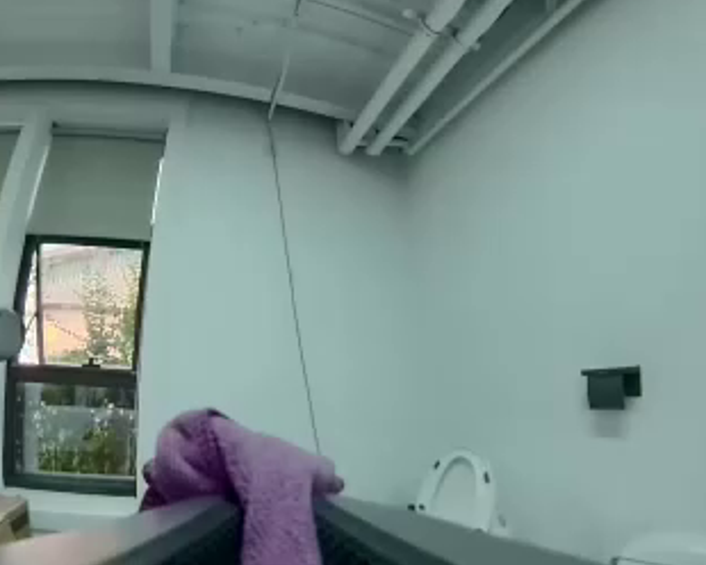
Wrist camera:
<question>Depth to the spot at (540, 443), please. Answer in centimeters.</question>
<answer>About 125 cm from the camera.</answer>
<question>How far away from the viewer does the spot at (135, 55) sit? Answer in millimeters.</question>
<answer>1557 mm or so.</answer>
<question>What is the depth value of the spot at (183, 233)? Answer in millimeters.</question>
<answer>I'd say 1599 mm.</answer>
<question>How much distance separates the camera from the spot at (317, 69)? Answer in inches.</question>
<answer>Looks like 78 in.</answer>
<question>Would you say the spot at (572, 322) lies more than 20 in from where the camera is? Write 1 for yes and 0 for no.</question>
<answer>1</answer>
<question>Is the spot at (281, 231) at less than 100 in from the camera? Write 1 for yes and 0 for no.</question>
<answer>1</answer>
